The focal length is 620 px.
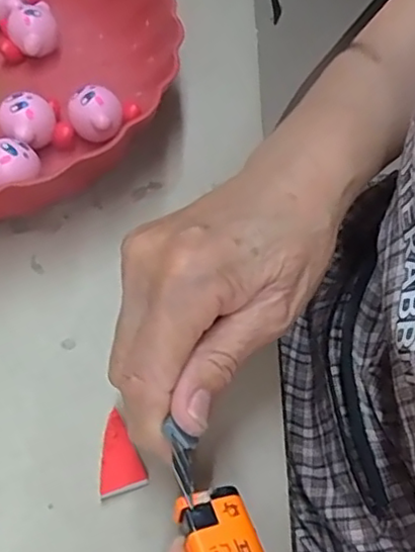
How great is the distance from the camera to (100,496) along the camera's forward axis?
0.815 ft

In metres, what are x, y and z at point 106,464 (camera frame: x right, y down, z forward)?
(-0.040, 0.076, 0.252)

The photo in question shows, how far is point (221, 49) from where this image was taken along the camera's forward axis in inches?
17.42

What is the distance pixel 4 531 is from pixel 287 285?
0.473 ft

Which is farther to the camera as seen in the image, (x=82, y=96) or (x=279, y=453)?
(x=82, y=96)

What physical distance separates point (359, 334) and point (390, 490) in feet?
0.275

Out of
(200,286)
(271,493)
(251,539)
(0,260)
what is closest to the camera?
(251,539)

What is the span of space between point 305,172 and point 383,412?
0.123 metres

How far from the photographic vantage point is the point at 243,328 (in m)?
0.230

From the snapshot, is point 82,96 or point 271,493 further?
point 82,96

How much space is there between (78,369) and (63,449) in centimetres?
3.7

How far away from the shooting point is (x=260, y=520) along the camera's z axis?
9.74 inches

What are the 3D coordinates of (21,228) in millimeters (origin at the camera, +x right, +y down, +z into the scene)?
(-94, -23, 328)

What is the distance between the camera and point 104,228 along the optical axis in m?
0.335

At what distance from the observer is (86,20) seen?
1.386ft

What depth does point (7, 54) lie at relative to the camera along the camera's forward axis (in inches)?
15.65

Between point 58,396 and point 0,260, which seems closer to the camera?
point 58,396

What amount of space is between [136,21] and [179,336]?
26.1cm

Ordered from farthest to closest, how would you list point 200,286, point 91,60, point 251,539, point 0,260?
point 91,60
point 0,260
point 200,286
point 251,539

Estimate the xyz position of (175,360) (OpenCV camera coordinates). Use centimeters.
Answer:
(-1.1, 2.9, 21.6)

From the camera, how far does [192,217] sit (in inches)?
9.53

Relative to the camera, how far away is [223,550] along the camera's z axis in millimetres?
191

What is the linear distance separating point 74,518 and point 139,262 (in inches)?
4.12
